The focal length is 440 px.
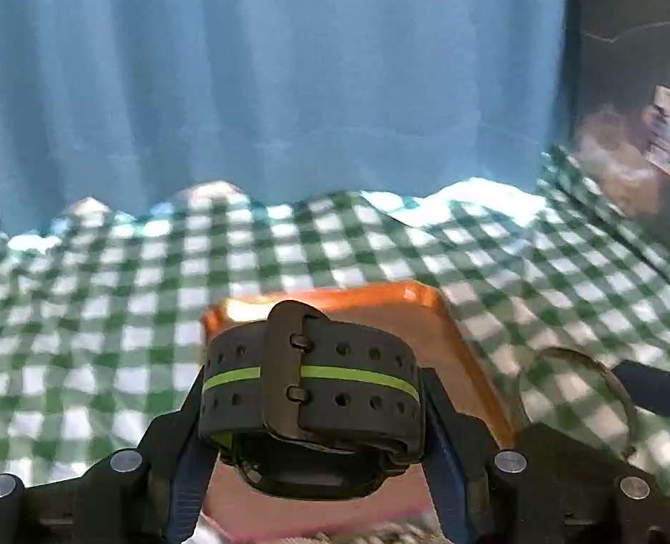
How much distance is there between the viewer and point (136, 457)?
0.073m

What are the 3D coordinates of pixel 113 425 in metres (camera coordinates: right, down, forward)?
(-0.192, 0.137, 0.335)

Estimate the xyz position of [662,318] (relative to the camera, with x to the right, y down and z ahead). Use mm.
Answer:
(407, 60, 436)

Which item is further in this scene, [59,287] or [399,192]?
[399,192]

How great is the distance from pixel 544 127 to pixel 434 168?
181 mm

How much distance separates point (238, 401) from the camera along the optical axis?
3.16 inches

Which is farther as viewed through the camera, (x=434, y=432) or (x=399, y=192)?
(x=399, y=192)

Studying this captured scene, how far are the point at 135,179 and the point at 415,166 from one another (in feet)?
1.293

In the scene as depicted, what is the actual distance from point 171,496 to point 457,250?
52.3 cm

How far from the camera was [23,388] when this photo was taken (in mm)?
357

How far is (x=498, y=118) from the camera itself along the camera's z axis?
0.586 meters

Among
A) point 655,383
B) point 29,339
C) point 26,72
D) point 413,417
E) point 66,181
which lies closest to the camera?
point 413,417

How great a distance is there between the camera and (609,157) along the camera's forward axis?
0.573 metres

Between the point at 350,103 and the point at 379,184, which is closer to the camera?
the point at 350,103

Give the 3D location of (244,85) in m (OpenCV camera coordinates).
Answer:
(-0.113, -0.235, 0.514)

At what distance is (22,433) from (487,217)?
2.122 ft

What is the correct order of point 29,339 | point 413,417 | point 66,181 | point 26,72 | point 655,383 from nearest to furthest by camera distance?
point 413,417
point 655,383
point 29,339
point 26,72
point 66,181

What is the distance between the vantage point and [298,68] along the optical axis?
0.500 m

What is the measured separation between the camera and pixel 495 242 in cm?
57.4

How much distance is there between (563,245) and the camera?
1.861 feet

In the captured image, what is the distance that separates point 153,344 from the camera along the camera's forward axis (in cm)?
41.8

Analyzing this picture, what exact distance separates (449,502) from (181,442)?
53 millimetres

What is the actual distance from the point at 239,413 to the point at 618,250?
2.067ft
